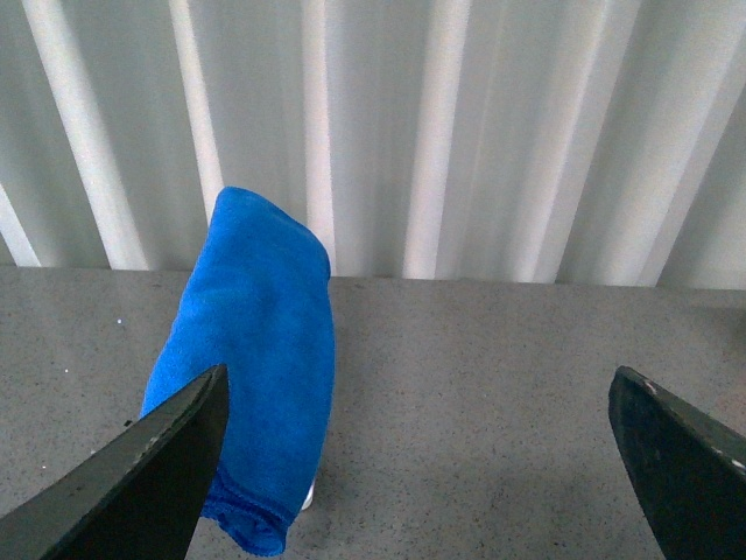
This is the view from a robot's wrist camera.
**Looking at the gripper, is the towel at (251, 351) off to its left or its right?
a. right
b. left**
b

**The towel: still ahead of the fingertips after they advance 30 cm in the direction they face?
a. No
b. Yes**
a

